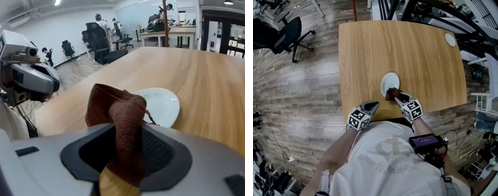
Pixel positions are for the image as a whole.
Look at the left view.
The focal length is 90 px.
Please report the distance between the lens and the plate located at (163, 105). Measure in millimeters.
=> 203 mm.
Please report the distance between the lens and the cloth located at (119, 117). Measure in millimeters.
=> 107 mm.
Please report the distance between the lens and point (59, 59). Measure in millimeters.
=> 4142 mm.
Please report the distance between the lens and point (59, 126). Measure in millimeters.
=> 228 mm.
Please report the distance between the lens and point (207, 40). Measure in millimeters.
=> 406 mm.
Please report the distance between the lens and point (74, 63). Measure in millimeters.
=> 3942 mm.
